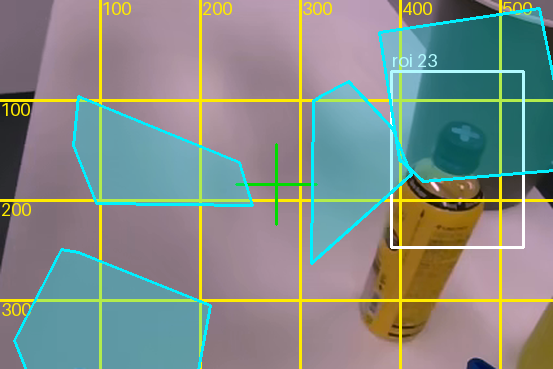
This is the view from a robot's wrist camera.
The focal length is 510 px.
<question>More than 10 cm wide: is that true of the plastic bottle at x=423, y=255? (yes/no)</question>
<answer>no</answer>
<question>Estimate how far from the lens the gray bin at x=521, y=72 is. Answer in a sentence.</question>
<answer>Its depth is about 44.8 cm.</answer>
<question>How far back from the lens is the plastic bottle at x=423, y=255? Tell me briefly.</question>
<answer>About 37.1 cm.</answer>
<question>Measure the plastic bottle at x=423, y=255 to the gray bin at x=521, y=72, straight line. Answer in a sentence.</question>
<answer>That's roughly 20.7 cm.</answer>
